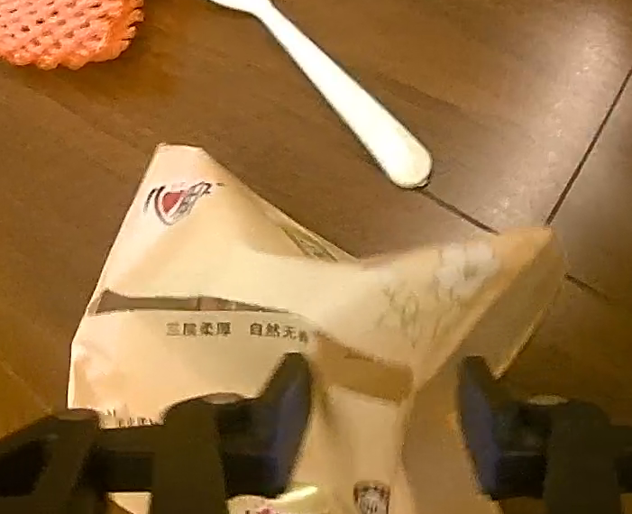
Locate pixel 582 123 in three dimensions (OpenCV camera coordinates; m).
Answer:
(0.088, -0.044, 0.209)

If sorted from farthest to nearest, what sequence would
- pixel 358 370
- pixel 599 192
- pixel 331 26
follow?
1. pixel 331 26
2. pixel 599 192
3. pixel 358 370

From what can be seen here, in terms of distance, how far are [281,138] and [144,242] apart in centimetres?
8.0

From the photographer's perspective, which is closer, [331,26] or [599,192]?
[599,192]

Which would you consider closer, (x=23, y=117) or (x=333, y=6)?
(x=333, y=6)

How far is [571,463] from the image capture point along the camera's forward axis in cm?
8.1

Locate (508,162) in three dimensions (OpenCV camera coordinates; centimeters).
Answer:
(6.3, -3.1, 21.5)

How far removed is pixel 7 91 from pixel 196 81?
99mm

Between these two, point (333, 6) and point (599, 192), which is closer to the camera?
point (599, 192)

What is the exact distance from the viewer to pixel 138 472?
0.309 feet

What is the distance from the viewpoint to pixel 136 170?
0.828ft

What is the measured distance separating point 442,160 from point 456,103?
0.02 m

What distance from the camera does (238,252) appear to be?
163 mm

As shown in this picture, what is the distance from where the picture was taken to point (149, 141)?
0.25 m

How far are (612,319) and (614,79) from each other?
0.267 ft

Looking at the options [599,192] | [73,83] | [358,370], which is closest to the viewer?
[358,370]

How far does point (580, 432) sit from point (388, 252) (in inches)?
5.36

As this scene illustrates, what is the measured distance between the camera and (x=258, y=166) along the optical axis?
0.24m

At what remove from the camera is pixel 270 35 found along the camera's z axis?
0.24 metres

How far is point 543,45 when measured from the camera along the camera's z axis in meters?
0.22

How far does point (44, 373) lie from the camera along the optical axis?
25.3 cm

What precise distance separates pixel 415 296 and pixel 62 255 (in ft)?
0.54

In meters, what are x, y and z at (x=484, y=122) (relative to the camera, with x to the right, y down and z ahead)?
(0.056, -0.045, 0.218)
